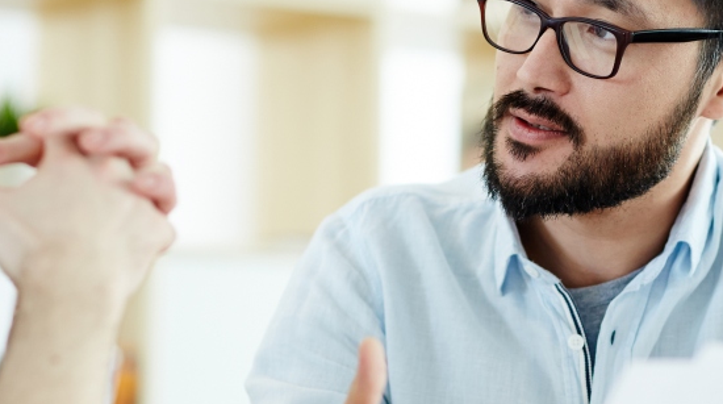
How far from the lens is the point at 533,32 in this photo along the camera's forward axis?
161 cm

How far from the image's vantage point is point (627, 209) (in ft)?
5.27

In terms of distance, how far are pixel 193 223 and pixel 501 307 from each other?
158 cm

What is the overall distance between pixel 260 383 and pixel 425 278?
0.23 meters

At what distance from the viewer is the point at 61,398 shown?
0.76m

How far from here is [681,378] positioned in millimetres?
723

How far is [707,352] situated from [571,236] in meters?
0.90

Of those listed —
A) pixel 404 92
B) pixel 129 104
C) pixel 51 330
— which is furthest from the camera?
pixel 404 92

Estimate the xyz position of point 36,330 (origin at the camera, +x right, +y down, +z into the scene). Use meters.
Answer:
(-0.18, 0.07, 0.78)

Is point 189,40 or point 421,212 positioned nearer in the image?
point 421,212

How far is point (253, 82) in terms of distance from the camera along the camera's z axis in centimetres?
305

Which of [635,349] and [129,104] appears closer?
[635,349]

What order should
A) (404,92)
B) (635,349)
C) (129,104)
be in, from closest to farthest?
(635,349), (129,104), (404,92)

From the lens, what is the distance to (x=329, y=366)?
146cm

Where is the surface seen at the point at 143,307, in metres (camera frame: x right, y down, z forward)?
(-0.41, 0.20, 2.59)

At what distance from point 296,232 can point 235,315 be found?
232 millimetres

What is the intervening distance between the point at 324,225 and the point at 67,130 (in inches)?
30.9

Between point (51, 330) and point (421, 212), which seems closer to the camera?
point (51, 330)

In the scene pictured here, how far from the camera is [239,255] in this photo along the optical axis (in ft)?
9.00

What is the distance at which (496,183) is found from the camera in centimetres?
157

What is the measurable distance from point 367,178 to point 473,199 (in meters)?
1.12

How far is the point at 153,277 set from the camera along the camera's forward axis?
2.59 meters

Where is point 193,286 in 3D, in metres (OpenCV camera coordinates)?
(-0.36, 0.18, 2.97)
